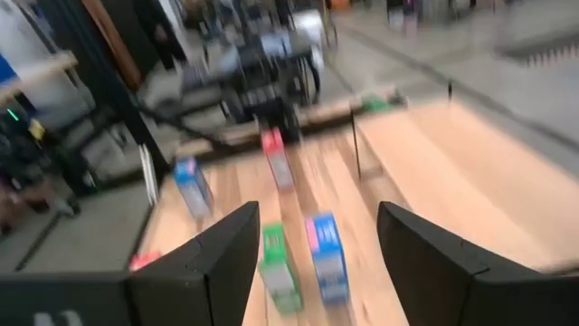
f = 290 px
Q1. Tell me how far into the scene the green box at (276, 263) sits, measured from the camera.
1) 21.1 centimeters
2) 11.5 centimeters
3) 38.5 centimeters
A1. 3)

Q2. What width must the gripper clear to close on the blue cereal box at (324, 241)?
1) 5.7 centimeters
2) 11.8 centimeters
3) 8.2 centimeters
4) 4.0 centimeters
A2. 4)

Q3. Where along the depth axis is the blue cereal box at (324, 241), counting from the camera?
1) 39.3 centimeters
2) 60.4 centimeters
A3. 1)

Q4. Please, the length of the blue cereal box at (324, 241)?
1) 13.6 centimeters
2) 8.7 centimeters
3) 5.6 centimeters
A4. 1)

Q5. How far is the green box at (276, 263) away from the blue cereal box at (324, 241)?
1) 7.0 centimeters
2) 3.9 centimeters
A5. 1)

